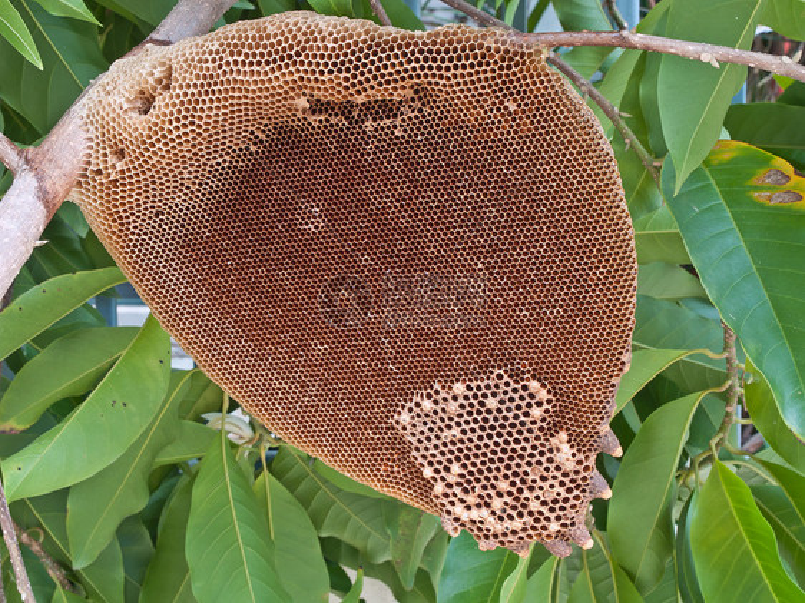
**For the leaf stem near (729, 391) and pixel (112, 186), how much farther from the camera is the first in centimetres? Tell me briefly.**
Around 12.6 centimeters deeper.

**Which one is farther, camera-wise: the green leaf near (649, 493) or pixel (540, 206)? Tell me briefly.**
The green leaf near (649, 493) is the more distant one.

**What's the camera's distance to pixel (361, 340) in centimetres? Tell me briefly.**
Roughly 45.6 centimeters from the viewpoint.

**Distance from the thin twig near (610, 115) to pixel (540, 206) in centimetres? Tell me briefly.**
Approximately 9.5 centimeters.

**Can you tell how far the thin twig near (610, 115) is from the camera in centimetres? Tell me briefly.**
About 50.5 centimeters.

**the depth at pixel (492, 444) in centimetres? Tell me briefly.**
About 44.7 centimeters.

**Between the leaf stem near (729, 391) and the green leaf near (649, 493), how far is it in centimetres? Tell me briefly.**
I'd say 6.4 centimeters.

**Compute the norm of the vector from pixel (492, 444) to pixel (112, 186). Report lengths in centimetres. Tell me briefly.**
Estimated: 17.4 centimeters.

